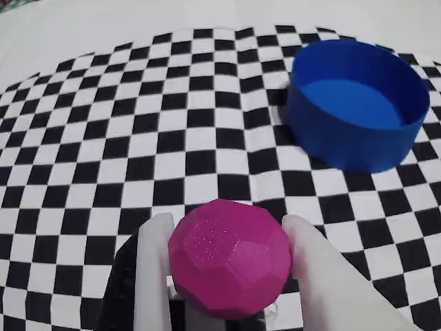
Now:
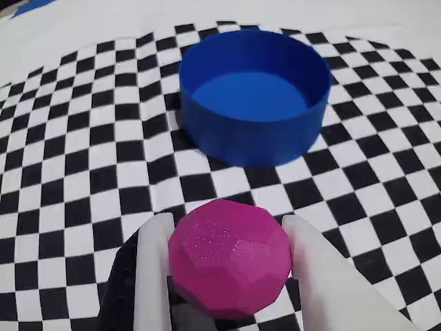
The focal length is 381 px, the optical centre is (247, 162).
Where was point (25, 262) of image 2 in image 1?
[100, 235]
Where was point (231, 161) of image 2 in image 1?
[331, 162]
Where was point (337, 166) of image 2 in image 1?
[425, 181]
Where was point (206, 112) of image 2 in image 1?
[319, 111]
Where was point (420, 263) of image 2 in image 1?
out of view
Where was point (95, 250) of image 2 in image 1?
hidden
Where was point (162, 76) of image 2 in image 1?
[264, 71]
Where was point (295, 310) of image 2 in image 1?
hidden
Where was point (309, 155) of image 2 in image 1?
[401, 167]
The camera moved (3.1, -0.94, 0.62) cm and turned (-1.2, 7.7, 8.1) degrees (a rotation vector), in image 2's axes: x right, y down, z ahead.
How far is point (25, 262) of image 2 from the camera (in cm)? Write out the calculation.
In image 1: (100, 235)
Lens distortion: too large to triangulate
Depth: about 18.8 cm
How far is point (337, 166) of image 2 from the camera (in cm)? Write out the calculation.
In image 1: (425, 181)
Lens distortion: too large to triangulate
Depth: about 23.9 cm
